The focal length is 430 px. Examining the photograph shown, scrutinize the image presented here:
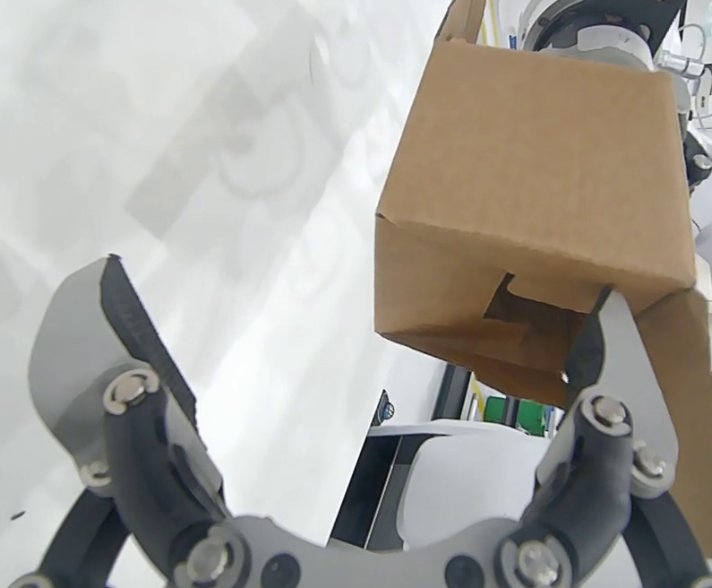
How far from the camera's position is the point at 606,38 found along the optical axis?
0.614 feet

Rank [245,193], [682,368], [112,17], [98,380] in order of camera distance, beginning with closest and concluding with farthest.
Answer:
[98,380], [682,368], [112,17], [245,193]

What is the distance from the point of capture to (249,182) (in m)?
0.245

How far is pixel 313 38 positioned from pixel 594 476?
11.76 inches

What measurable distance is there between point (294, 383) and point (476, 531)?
25.5 centimetres

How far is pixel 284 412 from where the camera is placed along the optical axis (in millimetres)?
300

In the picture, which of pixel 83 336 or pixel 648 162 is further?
pixel 648 162

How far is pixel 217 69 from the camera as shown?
21.3 centimetres

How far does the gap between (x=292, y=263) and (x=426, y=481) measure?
1.346 ft

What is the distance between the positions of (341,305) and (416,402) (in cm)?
201.1

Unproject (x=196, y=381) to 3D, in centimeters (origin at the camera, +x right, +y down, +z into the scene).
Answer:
(-8.2, 4.5, 22.8)

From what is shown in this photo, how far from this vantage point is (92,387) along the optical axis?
0.078 m

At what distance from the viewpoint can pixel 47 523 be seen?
16.5 centimetres

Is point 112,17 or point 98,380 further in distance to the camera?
point 112,17

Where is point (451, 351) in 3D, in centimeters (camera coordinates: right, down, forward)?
(3.7, 2.2, 16.6)

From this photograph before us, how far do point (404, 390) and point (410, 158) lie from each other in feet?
6.774

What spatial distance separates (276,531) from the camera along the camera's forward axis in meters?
0.063

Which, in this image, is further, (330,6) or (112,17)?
(330,6)

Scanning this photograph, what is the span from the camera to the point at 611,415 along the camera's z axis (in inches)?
3.17

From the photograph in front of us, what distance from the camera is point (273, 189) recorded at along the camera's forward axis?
10.37 inches

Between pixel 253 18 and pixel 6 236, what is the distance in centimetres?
17.0

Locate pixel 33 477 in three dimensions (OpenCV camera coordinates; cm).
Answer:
(-11.8, 6.7, 16.0)

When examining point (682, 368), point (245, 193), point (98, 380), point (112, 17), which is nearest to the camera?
point (98, 380)
